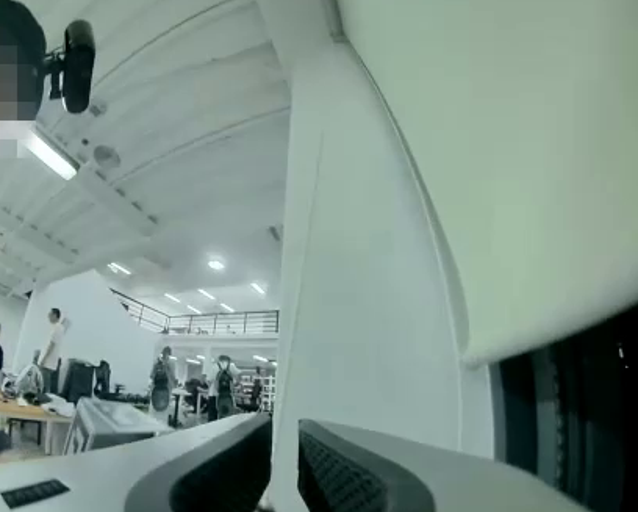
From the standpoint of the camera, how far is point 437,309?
25.6cm

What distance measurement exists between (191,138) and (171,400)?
366.7 centimetres

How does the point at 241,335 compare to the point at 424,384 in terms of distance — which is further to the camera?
the point at 241,335

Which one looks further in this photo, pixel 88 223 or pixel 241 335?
pixel 241 335

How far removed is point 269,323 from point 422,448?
3.979m

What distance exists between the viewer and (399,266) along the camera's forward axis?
0.292 meters

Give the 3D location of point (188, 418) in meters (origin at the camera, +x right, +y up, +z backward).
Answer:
(-1.996, -2.456, -2.717)

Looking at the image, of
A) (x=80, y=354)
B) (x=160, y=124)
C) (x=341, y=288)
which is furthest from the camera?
(x=80, y=354)

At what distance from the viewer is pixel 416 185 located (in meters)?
0.355

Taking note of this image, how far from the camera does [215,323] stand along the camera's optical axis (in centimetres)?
387.9

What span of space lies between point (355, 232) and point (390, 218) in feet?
0.173

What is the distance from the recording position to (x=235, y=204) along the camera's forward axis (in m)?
2.021

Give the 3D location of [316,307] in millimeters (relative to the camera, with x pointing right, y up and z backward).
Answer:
(-2, -63, -286)

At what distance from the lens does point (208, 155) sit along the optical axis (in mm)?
1604

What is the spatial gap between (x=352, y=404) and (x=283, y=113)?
5.280ft

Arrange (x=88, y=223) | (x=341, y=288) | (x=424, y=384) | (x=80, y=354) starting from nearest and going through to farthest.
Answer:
1. (x=424, y=384)
2. (x=341, y=288)
3. (x=88, y=223)
4. (x=80, y=354)

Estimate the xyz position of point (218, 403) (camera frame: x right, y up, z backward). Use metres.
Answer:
(-1.449, -2.105, -2.774)

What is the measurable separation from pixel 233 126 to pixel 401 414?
1.727 m

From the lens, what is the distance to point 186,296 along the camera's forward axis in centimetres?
374.5

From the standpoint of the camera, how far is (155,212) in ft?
6.661

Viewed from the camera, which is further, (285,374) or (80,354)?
(80,354)

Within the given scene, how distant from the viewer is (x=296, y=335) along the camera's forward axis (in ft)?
0.894

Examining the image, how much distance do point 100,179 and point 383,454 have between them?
8.196ft
